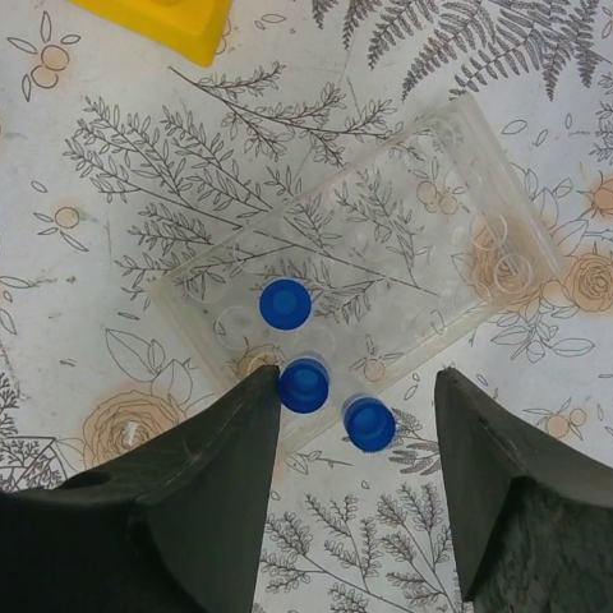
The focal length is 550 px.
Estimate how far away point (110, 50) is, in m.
0.21
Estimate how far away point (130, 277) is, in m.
0.21
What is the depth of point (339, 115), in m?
0.22
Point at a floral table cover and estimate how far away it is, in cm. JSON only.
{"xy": [41, 158], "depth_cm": 20.3}
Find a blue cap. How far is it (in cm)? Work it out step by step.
Pixel: (285, 303)
Endpoints: (259, 304), (310, 304)
Span in pixels = 310 - 259 = 51 px
Actual span ≈ 1.2 cm
Depth = focal length * actual span / span in pixels = 550 * 1.2 / 51 = 12.9 cm
